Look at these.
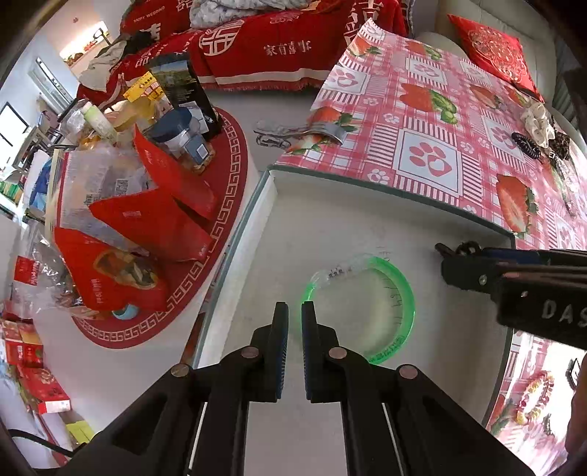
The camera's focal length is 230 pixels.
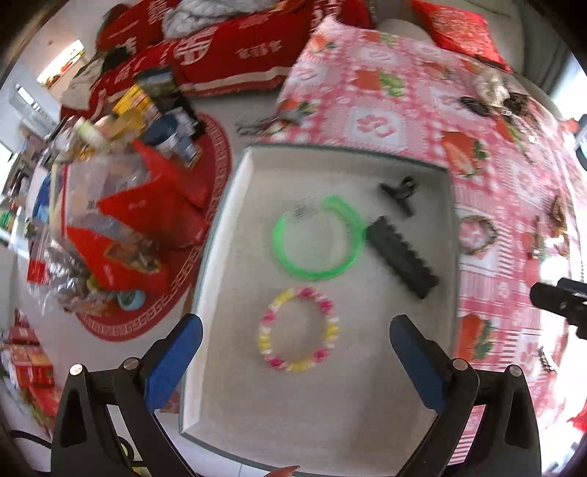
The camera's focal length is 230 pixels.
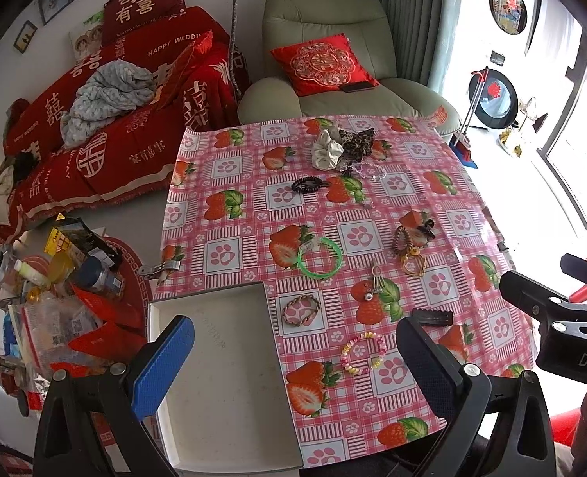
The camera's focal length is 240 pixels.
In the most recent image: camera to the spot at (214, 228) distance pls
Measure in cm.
The depth is 46.0 cm.
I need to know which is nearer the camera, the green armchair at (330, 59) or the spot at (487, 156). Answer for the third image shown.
The green armchair at (330, 59) sits closer.
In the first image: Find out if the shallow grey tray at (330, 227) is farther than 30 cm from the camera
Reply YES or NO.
NO.
